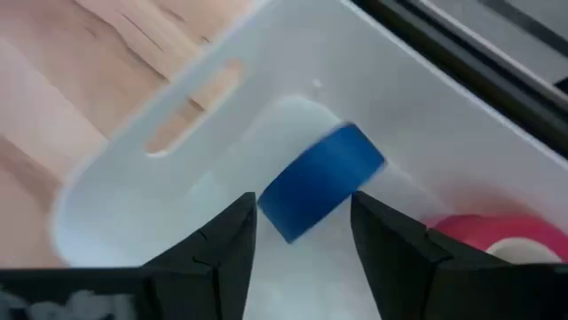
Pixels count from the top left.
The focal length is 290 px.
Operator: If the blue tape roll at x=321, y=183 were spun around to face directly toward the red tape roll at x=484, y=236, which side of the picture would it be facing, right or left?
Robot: right
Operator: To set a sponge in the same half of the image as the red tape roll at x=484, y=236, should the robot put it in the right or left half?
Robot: right
